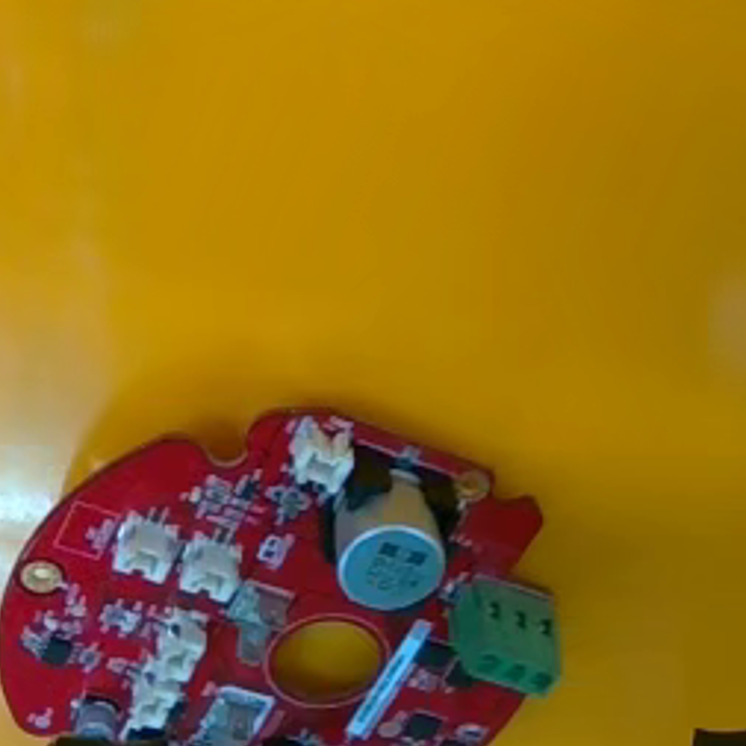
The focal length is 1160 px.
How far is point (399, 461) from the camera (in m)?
0.185
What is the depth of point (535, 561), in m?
0.201
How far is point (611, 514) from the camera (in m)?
0.197
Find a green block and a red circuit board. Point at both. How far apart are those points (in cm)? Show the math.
Green block: at (517, 641), depth ≈ 18.9 cm
Red circuit board: at (66, 626), depth ≈ 19.1 cm
Difference across the image ≈ 7.4 cm
Depth difference = 19.1 - 18.9 = 0.2 cm
Distance = √(difference across the image² + depth difference²) = √(7.4² + 0.2²) = 7.4 cm
